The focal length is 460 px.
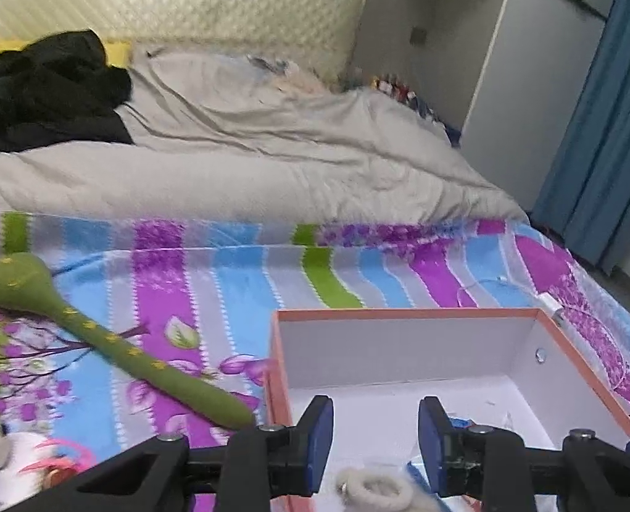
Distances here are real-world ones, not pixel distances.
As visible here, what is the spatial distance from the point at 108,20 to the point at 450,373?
1791 mm

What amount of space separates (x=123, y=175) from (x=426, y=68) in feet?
6.125

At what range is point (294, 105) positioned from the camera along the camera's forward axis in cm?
113.9

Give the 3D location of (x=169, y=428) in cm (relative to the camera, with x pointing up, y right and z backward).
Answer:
(-17.6, -15.7, -44.7)

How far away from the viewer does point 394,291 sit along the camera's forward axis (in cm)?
72.1

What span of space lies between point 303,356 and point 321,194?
15.04 inches

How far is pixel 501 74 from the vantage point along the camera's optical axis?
186.4 centimetres

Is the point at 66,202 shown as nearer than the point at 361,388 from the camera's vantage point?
No

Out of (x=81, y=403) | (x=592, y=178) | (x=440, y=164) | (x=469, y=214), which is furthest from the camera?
(x=592, y=178)

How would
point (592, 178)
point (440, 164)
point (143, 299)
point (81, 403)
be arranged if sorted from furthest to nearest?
point (592, 178) > point (440, 164) > point (143, 299) > point (81, 403)

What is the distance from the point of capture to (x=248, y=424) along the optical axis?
46.3 centimetres

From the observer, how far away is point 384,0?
193.5 centimetres

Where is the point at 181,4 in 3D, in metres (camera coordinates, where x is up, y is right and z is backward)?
(1.022, -0.566, -1.623)

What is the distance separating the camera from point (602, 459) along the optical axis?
74 millimetres

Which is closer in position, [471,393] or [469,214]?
[471,393]

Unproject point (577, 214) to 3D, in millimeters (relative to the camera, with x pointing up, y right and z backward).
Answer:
(257, 1428, -2244)

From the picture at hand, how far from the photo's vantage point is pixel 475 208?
37.83 inches

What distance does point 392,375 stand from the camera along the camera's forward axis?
1.795 ft

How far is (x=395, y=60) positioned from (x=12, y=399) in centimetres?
217.7

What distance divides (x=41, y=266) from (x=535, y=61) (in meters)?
2.138

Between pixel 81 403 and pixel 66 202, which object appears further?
pixel 66 202

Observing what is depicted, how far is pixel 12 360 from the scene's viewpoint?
471mm

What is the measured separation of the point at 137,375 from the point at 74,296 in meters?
0.177
